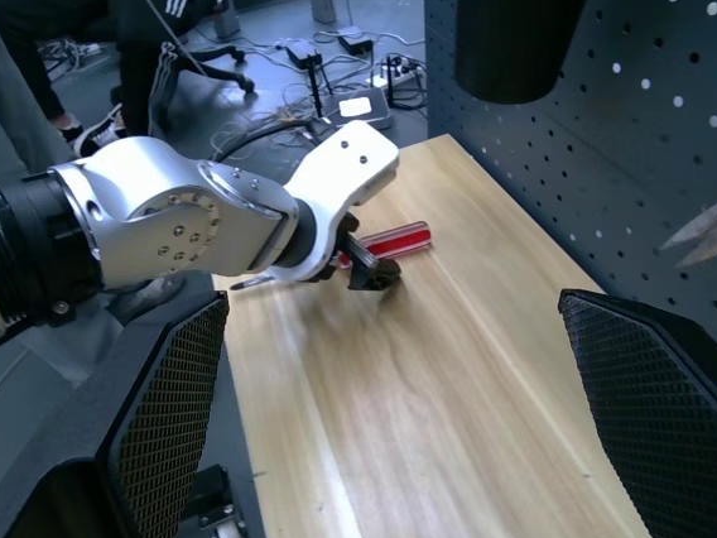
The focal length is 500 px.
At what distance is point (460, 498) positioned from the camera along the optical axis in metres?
0.294

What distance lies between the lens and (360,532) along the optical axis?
29.0 centimetres

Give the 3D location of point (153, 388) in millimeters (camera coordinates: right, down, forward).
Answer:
(-28, 16, 67)

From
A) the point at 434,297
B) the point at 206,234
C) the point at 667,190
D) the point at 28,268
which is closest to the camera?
the point at 28,268

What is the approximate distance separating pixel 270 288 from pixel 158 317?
1.163 feet

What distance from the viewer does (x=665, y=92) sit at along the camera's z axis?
27.0 centimetres

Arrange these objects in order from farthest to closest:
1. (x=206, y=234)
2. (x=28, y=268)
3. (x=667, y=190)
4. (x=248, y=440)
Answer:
(x=248, y=440) → (x=667, y=190) → (x=206, y=234) → (x=28, y=268)

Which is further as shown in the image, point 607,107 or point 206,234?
point 607,107

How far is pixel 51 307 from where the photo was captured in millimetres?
207

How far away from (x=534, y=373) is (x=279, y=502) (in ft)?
0.618

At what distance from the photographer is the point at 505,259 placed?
1.382 ft

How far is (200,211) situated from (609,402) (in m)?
0.197

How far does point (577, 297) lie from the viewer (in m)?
0.102

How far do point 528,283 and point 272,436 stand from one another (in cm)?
22.8

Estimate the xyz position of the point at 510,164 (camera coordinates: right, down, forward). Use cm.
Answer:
(14.3, -9.8, 46.9)

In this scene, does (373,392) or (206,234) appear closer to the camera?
(206,234)

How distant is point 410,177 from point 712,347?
0.459m

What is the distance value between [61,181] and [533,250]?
35.0 cm

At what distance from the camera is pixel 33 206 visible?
197 mm

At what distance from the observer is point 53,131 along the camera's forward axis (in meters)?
0.868

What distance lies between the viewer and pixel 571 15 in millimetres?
251

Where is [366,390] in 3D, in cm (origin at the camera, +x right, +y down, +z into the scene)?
(0.6, 8.6, 35.5)

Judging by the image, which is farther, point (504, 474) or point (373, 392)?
point (373, 392)
